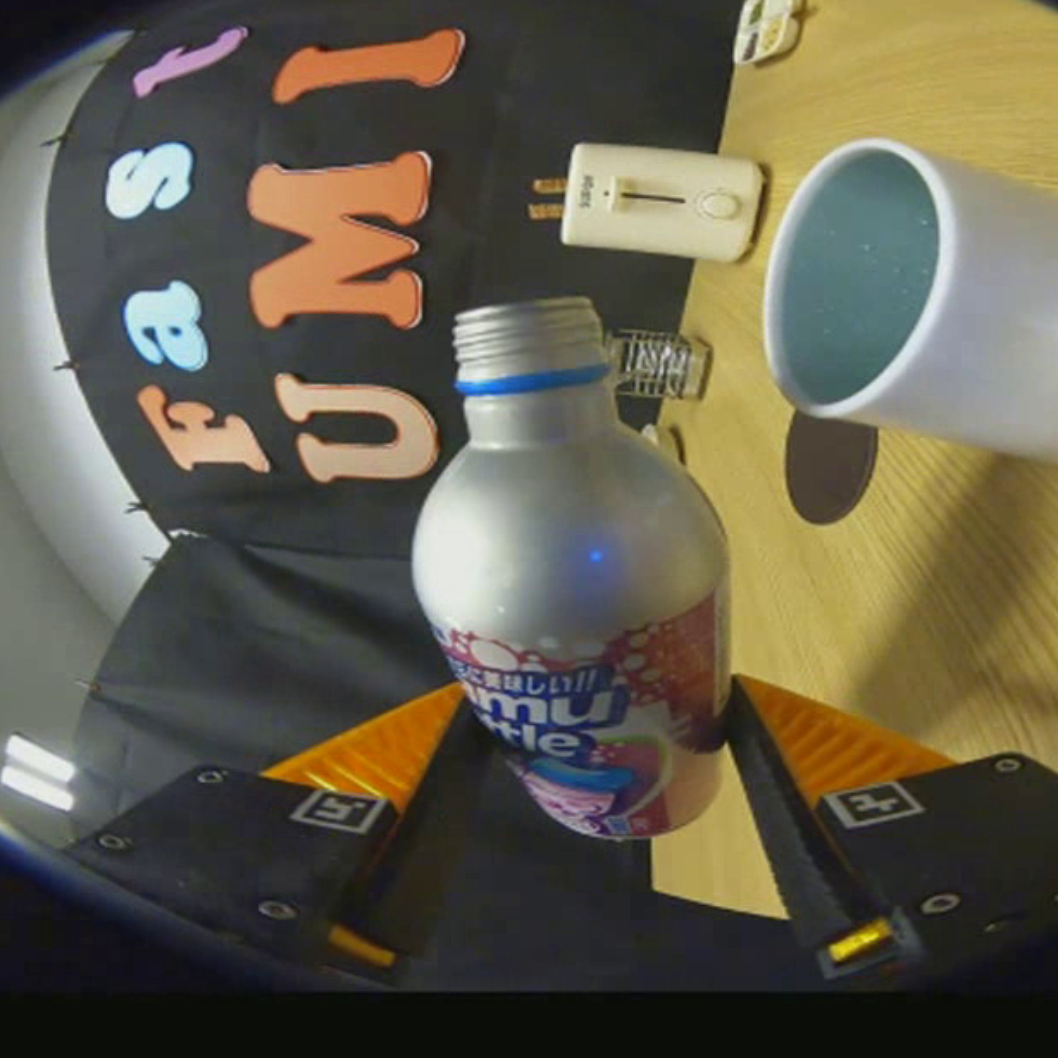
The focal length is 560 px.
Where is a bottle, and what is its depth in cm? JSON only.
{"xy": [571, 545], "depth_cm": 9.4}
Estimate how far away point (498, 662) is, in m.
0.100
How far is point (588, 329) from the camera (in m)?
0.099
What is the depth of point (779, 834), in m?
0.080
